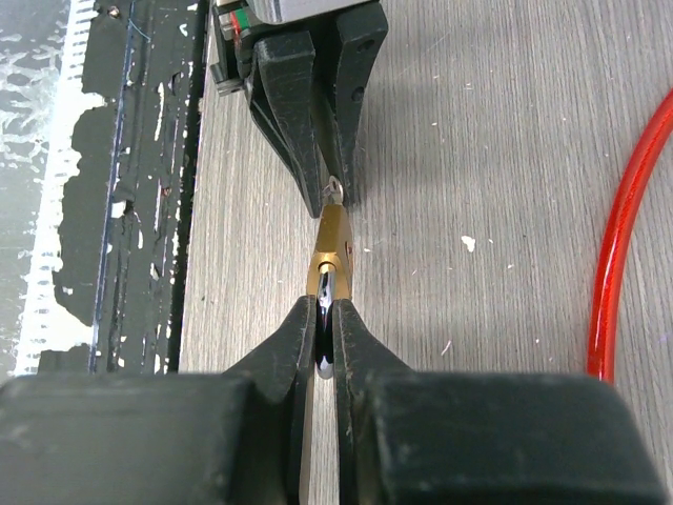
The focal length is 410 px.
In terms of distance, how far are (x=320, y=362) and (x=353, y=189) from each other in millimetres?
150

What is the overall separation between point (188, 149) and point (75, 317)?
150 millimetres

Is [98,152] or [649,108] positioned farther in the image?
[98,152]

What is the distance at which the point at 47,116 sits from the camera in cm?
34.6

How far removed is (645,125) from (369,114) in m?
0.166

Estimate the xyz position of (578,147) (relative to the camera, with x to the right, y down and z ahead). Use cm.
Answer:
(15.1, -6.6, 24.9)

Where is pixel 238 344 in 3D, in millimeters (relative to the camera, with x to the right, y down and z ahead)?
(-61, 58, 273)

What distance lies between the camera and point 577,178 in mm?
245

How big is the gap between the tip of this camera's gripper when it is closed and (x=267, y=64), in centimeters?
9.6

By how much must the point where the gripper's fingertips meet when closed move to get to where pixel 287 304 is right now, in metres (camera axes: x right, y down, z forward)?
(-0.026, 0.013, 0.121)

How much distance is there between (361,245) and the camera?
0.267 meters

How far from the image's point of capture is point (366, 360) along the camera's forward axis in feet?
0.288

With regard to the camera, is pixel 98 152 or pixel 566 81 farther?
pixel 98 152

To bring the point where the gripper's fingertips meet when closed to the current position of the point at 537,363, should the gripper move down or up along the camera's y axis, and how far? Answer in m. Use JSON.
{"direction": "down", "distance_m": 0.042}

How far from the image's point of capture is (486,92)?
268 mm

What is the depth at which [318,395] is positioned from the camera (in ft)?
0.838

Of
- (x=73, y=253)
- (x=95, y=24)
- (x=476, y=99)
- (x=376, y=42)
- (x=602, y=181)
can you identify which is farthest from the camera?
(x=95, y=24)

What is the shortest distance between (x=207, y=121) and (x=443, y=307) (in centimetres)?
21.9

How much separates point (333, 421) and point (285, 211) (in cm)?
13.9

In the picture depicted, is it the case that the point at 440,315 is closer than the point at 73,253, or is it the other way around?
the point at 440,315

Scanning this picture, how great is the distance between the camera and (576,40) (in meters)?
0.261

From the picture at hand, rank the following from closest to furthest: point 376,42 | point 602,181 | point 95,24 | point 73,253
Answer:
1. point 376,42
2. point 602,181
3. point 73,253
4. point 95,24

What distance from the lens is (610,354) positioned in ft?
0.694

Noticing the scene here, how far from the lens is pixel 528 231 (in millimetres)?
246

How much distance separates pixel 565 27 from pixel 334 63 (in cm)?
18.2

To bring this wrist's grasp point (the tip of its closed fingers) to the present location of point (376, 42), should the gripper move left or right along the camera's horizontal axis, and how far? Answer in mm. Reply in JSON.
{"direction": "right", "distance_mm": 22}

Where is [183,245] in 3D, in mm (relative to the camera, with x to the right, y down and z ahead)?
(-107, -8, 300)
